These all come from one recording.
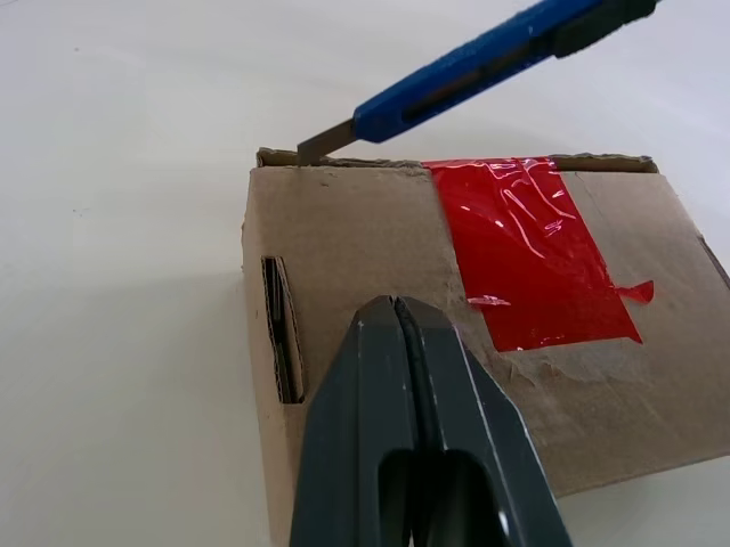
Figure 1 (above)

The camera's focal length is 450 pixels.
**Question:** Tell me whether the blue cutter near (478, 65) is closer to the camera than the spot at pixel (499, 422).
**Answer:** No

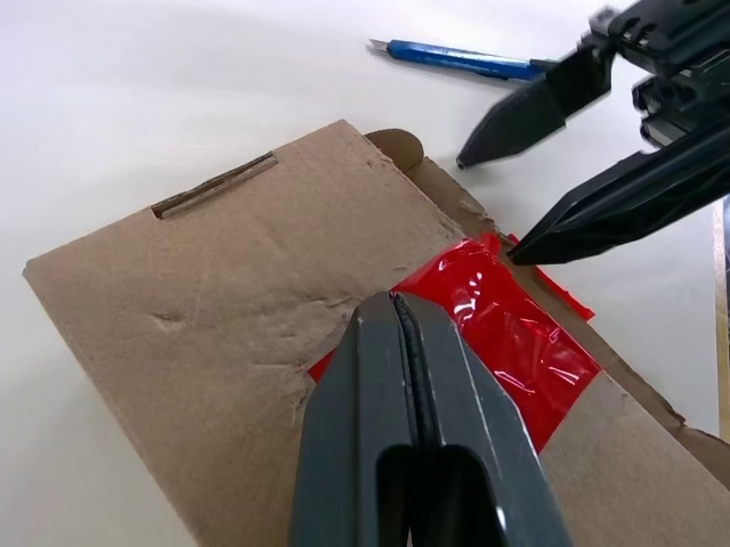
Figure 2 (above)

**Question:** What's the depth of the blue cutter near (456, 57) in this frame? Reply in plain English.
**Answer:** I'd estimate 8.7 inches.

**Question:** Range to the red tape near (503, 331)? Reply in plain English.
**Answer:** It's roughly 4.2 inches from the lens.

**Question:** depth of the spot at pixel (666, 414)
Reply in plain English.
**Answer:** I'd estimate 5.3 inches.

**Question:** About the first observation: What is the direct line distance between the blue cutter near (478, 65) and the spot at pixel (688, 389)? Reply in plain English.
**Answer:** approx 3.7 inches

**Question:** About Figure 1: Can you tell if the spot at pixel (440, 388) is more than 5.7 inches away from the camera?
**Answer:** No

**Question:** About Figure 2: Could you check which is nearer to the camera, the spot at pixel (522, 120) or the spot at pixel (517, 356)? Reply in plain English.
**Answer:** Going with the spot at pixel (517, 356).

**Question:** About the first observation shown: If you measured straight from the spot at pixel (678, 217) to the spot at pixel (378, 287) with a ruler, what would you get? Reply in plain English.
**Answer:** Estimated: 4.1 inches.

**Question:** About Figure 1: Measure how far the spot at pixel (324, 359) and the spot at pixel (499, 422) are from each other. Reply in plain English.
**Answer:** My estimate is 1.7 inches.

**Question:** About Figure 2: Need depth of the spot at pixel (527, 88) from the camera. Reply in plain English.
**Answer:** About 7.0 inches.

